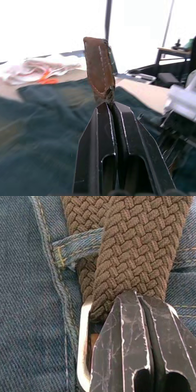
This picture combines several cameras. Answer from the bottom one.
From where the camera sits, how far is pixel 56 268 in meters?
0.111

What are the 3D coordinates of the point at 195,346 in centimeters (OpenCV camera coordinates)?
(2.6, 1.4, 6.5)

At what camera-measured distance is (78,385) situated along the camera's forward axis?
0.095 metres

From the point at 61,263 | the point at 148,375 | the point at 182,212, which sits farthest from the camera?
the point at 61,263

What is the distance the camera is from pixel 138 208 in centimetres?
8.8

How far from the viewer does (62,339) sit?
102 mm

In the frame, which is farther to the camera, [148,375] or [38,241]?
[38,241]

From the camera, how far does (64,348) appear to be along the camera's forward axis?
0.101 m

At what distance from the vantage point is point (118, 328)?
71 millimetres

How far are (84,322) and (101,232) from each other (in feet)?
0.128

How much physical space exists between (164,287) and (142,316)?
2.6cm

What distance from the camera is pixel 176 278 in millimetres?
110

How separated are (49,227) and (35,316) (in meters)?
0.042

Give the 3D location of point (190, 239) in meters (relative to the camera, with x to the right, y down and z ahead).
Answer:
(0.045, -0.026, 0.115)

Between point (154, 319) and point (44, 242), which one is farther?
point (44, 242)

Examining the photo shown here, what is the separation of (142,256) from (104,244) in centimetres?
1.6

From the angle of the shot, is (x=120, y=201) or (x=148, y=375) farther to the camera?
(x=120, y=201)

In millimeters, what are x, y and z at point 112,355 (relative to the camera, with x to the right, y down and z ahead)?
(4, 15, 62)

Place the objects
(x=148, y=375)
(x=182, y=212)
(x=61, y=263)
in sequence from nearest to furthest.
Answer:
(x=148, y=375) < (x=182, y=212) < (x=61, y=263)

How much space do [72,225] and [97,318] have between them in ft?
0.146

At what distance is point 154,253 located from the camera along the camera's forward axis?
92mm

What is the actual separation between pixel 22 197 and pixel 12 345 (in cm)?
7.7

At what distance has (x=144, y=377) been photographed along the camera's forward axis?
0.059 m
